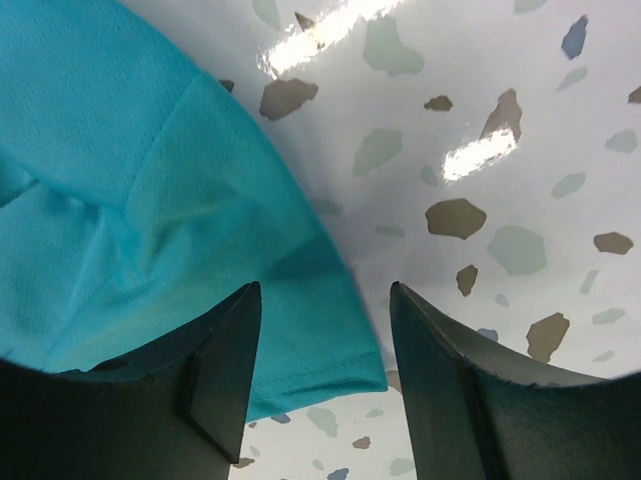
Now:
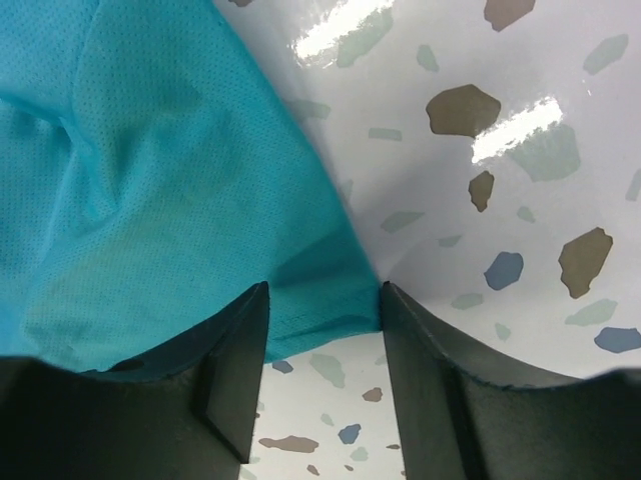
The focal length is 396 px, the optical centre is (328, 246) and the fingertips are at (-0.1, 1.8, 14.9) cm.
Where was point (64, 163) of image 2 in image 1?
[91, 233]
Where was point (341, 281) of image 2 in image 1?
[344, 348]
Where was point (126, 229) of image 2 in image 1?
[155, 301]
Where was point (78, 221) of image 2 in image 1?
[105, 290]
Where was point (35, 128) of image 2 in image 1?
[67, 204]
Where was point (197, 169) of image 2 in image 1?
[226, 252]
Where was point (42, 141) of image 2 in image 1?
[73, 215]
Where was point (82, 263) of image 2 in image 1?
[109, 329]
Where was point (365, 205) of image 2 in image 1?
[369, 285]
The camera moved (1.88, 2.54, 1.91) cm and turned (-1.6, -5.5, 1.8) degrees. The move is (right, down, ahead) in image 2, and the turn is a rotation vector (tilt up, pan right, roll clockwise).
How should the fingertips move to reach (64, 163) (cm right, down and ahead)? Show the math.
In image 1: (91, 233)
Lens distortion: small
With the camera's turn undone = (91, 233) rotated by (1.6, 5.5, -1.8) degrees = (139, 229)
Shift in x = 139 - 64 = 75 px
Pixels from centre = 139 - 328 = -189 px
Depth = (focal length · move right - pixels from centre · move ahead) / shift = (396 · 1.88 - (-189) · 1.91) / 75 = (744.48 - (-360.99)) / 75 = 1105.47 / 75 = 14.7 cm
Right of the camera ≈ -10.0 cm
Down from the camera ≈ -3.1 cm
From the fingertips = (right, down, depth) - fingertips = (-10.0, -3.1, 14.7) - (-0.1, 1.8, 14.9) = (-9.9, -4.9, -0.2) cm
If I closed now, would that point be between the fingertips? no
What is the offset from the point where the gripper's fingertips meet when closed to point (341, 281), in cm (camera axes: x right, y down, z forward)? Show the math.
In image 1: (344, 348)
Lens distortion: small
With the camera's turn undone = (344, 348) rotated by (1.6, 5.5, -1.8) degrees = (385, 336)
Shift in y = 336 - 281 = 55 px
Pixels from centre = 336 - 246 = 90 px
Depth = (focal length · move down - pixels from centre · move ahead) / shift = (396 · 2.54 - 90 · 1.91) / 55 = (1005.84 - 171.9) / 55 = 833.94 / 55 = 15.2 cm
Right of the camera = (x - centre x) · depth / focal length = (341 - 328) · 15.2 / 396 = 0.5 cm
Down from the camera = (y - centre y) · depth / focal length = (281 - 246) · 15.2 / 396 = 1.3 cm
From the fingertips = (right, down, depth) - fingertips = (0.5, 1.3, 15.2) - (-0.1, 1.8, 14.9) = (0.6, -0.5, 0.3) cm
If I closed now, would that point be between the fingertips? yes
